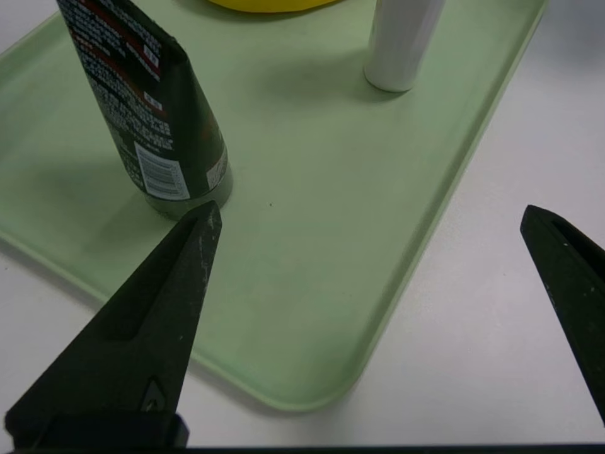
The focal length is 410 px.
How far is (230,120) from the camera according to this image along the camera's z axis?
0.840ft

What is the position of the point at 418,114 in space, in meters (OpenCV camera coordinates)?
(0.076, -0.074, 0.260)

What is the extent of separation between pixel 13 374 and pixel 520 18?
0.393 metres

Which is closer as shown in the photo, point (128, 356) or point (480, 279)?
point (128, 356)

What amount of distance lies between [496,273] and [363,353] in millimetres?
90

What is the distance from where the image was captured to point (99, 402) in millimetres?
66

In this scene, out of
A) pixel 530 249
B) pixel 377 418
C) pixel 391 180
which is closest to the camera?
pixel 530 249

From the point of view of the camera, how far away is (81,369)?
0.233ft

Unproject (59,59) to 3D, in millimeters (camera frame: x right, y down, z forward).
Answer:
(-154, -106, 272)

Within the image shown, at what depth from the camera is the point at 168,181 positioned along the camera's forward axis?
0.183m

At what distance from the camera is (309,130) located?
25.4 centimetres

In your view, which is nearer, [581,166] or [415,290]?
[415,290]

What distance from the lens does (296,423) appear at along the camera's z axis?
0.625ft

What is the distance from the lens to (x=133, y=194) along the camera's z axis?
0.771 feet

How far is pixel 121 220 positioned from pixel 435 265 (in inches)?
6.84

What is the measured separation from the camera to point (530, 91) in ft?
0.897

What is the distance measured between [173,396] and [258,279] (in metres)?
0.130

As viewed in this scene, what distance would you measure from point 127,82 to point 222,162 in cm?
5.7

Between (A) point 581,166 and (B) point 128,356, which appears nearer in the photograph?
(B) point 128,356

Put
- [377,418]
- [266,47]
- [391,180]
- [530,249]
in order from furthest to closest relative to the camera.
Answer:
[266,47], [391,180], [377,418], [530,249]

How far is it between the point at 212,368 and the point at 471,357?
0.130 meters

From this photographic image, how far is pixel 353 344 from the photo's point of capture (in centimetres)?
20.3

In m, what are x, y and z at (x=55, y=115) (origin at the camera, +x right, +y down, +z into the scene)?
(-0.146, -0.067, 0.255)
